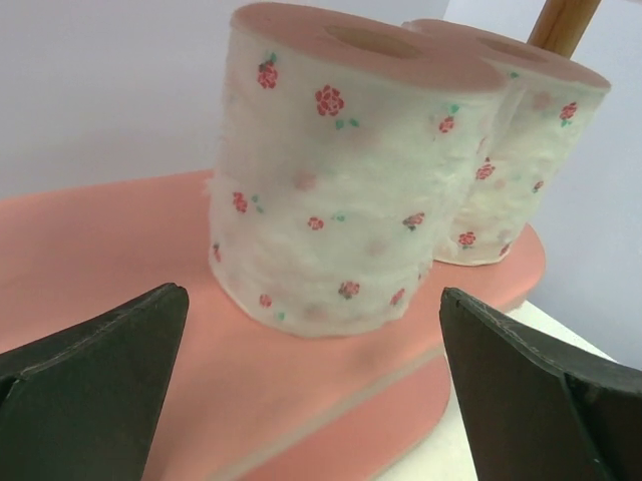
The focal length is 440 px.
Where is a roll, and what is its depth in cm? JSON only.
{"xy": [361, 109], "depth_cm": 13.2}
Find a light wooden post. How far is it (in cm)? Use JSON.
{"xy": [563, 22], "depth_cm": 26.4}
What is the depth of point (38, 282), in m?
0.182
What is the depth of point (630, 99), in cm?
47.6
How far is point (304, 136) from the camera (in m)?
0.141
